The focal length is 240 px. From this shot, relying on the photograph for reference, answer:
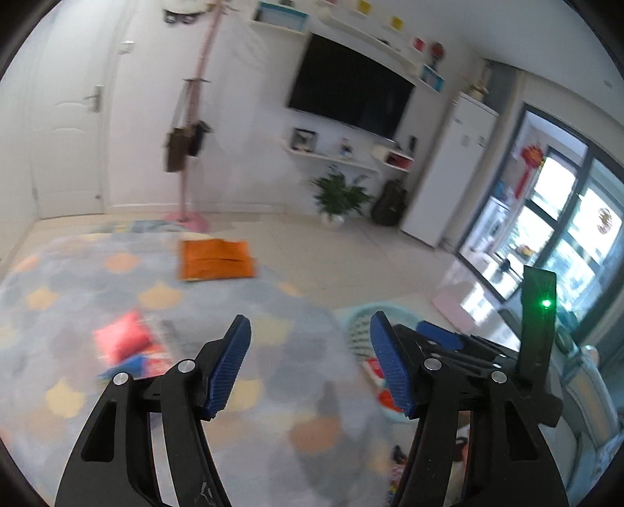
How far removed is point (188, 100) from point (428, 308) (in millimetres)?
1630

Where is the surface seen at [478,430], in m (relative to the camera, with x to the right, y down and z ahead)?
(0.053, 0.055, 0.047)

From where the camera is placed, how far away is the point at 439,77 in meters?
1.584

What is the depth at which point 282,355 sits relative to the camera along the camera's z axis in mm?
249

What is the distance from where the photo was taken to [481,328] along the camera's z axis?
929 mm

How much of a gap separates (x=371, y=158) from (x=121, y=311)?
7.251 ft

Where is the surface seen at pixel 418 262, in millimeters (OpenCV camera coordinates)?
(1006, 36, 2111)

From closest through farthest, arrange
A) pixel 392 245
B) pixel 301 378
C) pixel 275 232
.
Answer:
1. pixel 301 378
2. pixel 275 232
3. pixel 392 245

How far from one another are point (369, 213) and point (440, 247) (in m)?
1.012

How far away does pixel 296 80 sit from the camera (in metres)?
1.302

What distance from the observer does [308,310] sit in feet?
1.037

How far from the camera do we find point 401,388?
72 millimetres

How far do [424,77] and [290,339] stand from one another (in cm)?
244.3

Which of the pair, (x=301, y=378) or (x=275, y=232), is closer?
(x=301, y=378)

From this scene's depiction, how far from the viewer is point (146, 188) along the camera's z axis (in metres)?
1.403

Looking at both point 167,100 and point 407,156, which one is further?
point 407,156

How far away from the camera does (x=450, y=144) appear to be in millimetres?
1840
